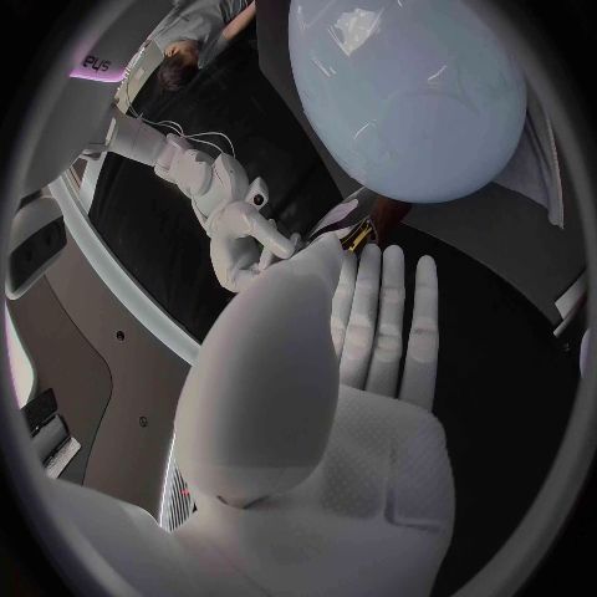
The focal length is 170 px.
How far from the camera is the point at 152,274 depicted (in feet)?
3.469

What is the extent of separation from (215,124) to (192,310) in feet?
3.771

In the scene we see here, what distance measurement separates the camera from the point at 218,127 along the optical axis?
30.43 inches

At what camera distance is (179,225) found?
0.963 meters

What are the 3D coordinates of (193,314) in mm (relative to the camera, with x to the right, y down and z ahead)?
(-926, 103, 1295)

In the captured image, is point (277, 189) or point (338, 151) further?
point (277, 189)

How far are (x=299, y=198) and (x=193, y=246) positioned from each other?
2.632ft

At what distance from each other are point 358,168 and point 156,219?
1.385 meters

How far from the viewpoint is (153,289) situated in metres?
1.118

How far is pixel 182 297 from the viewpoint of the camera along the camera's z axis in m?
1.209

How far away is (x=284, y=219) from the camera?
1134 mm

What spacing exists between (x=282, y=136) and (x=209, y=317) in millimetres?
1257

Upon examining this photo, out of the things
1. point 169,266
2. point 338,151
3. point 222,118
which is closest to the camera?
point 338,151

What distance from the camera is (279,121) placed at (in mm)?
829

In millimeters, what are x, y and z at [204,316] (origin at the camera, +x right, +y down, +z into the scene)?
(-828, 120, 1327)

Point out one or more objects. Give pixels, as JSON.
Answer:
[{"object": "pale blue balloon", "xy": [412, 93]}]

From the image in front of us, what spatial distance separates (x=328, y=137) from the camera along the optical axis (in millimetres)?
94
